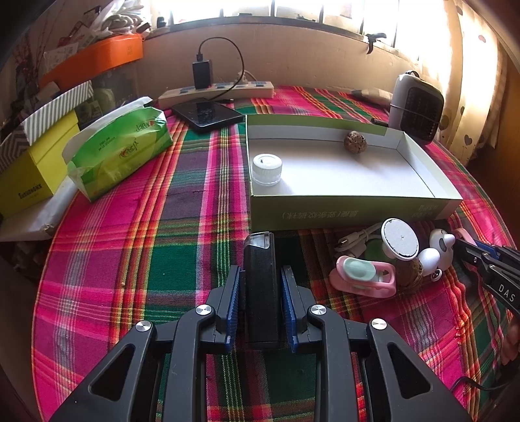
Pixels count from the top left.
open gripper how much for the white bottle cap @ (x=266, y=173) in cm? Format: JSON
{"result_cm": 2.6}
